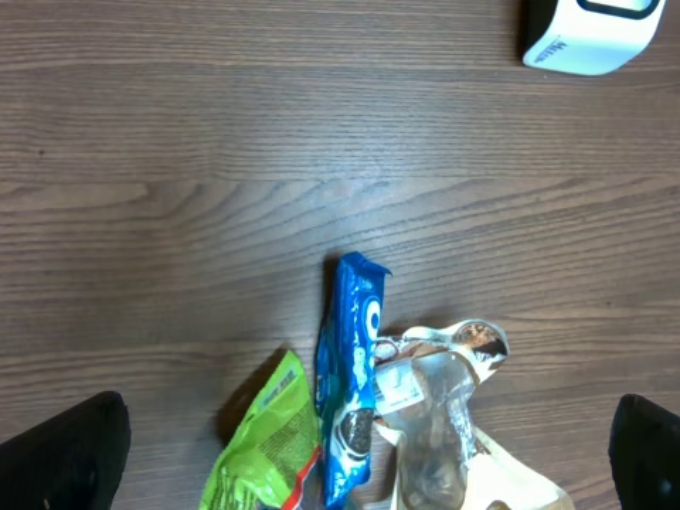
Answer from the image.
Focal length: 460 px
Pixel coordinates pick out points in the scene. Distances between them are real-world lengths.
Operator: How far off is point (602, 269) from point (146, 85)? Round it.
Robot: 0.42 m
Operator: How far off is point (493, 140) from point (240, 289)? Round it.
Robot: 0.25 m
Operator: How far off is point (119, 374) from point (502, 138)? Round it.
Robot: 0.37 m
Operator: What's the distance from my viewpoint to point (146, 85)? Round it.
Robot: 0.35 m
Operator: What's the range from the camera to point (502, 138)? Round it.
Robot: 0.39 m
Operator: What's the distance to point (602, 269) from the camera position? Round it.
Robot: 0.42 m
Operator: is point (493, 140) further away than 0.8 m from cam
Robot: no
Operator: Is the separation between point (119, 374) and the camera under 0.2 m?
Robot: no
